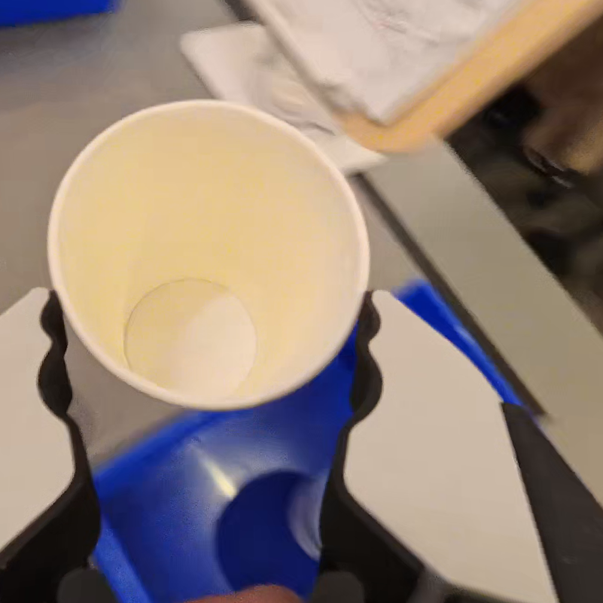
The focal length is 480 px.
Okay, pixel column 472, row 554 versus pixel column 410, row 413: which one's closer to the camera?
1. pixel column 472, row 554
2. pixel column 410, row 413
1
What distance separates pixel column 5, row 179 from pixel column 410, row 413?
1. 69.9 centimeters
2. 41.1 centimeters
2
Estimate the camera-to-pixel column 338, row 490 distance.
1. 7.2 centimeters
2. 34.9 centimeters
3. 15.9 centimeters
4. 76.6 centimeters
1
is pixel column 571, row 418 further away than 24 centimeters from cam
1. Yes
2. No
1
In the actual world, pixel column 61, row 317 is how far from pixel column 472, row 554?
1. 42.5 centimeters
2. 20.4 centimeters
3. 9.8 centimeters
3
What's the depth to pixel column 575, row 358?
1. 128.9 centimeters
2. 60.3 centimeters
2
